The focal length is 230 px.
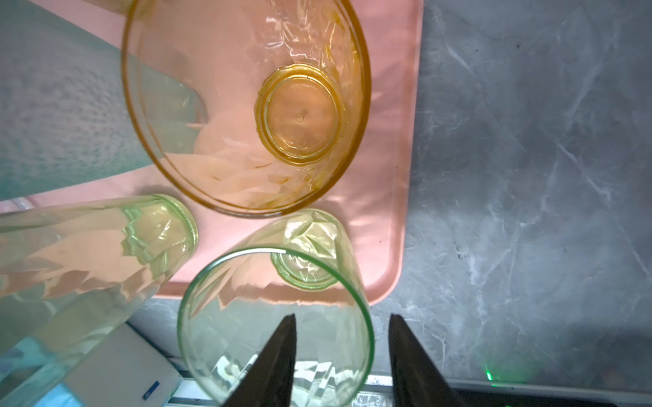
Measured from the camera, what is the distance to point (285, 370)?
0.081 meters

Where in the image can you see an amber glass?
[247,105]

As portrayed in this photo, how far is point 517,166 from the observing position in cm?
16.8

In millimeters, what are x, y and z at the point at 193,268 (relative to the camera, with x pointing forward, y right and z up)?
(193, -125, -57)

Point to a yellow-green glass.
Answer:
(229, 317)

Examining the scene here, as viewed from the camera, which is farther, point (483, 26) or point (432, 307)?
point (432, 307)

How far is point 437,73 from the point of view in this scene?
158 millimetres

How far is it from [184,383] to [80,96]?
242 mm

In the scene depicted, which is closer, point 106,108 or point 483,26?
point 106,108

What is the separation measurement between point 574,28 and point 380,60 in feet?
0.417

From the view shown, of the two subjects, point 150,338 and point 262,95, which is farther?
point 150,338

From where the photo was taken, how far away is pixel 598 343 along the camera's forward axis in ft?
0.634

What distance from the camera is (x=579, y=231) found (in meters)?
0.176

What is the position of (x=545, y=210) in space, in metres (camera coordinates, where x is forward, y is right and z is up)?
(0.174, 0.155, -0.010)

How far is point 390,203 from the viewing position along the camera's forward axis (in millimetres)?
174

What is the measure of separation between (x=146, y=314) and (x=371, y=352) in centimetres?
21.6

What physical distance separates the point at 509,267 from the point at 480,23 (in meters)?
0.170

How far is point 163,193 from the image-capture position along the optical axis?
0.182 meters

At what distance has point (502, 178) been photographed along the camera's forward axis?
0.170 m
